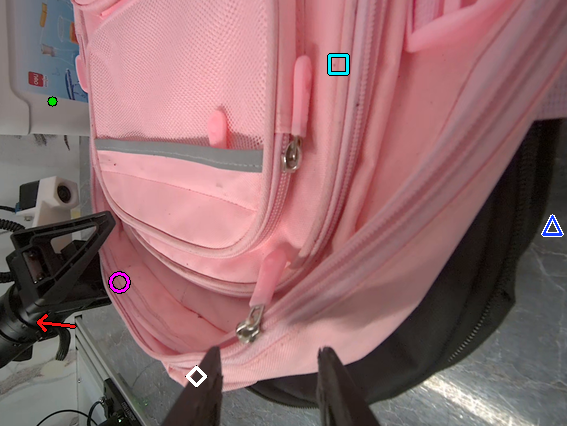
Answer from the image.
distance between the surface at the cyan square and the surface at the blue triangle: 4.7 inches
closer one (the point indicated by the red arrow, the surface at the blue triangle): the surface at the blue triangle
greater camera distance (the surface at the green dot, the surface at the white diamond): the surface at the green dot
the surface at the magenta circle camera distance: 9.1 inches
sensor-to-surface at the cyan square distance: 3.9 inches
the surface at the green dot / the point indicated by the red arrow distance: 11.8 inches
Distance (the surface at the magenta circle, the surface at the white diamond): 7.7 inches
